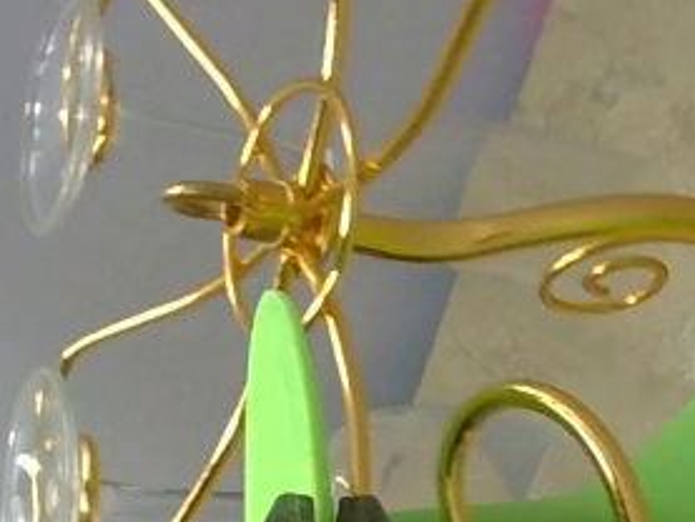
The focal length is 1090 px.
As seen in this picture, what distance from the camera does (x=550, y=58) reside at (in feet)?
2.272

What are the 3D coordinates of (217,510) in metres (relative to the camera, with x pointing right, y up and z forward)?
(-0.092, -0.176, 0.754)

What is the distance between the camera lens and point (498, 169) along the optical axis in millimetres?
719

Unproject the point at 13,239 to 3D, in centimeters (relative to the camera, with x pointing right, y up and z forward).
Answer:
(-19.5, 1.1, 64.0)

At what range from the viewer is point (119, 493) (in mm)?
716

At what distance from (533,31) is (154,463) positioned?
379mm

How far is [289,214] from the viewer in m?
0.225

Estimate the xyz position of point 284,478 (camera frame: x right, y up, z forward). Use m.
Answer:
(-0.009, -0.030, 0.150)

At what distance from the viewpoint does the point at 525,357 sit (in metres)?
0.658

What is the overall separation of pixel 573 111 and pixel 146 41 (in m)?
0.252

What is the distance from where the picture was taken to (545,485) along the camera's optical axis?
24.29 inches

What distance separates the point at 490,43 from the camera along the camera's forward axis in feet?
2.388

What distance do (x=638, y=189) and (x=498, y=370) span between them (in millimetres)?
142

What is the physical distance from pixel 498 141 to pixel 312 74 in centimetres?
13.1

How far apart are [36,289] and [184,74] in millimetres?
155

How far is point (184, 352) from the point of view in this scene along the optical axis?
707 mm

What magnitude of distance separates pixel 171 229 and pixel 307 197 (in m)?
0.463

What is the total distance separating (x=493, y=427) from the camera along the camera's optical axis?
672 mm
